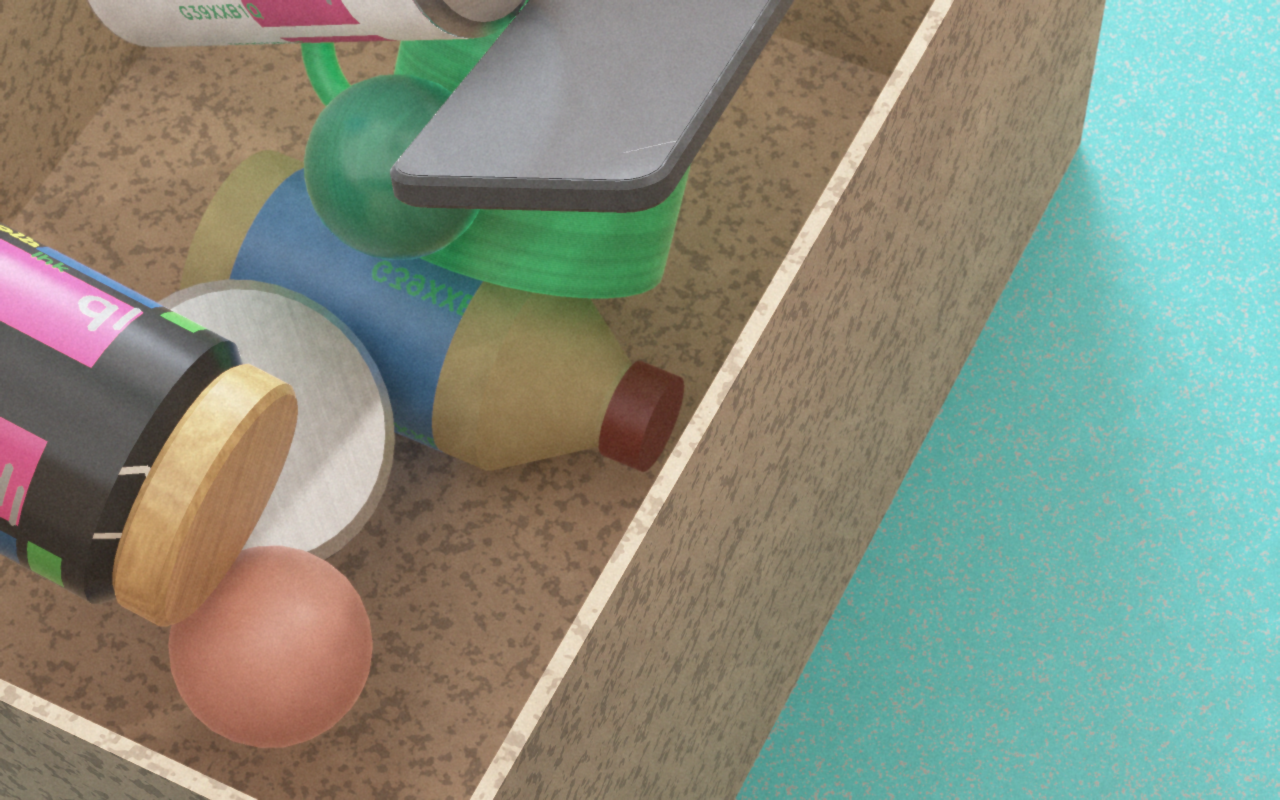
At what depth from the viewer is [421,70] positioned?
790mm

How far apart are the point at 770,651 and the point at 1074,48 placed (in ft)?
0.70

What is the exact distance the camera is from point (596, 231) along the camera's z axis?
792mm

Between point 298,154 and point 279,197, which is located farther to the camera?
point 298,154

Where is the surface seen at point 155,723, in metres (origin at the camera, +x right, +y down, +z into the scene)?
(-0.139, 0.093, 0.811)

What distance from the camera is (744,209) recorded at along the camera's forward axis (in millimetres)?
907

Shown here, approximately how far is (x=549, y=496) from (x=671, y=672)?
0.636 feet

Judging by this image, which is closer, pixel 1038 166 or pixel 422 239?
pixel 422 239

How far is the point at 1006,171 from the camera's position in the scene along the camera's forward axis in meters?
0.82

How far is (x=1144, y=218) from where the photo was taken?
90.6 centimetres

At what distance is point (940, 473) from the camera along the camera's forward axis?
85.5cm

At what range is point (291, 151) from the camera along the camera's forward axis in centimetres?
92.4

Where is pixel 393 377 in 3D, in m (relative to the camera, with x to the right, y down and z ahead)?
(-0.071, -0.007, 0.817)

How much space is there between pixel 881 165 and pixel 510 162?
8.7 centimetres

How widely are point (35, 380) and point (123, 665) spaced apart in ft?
0.53

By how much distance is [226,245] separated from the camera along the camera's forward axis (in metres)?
0.83

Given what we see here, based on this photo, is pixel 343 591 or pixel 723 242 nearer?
pixel 343 591
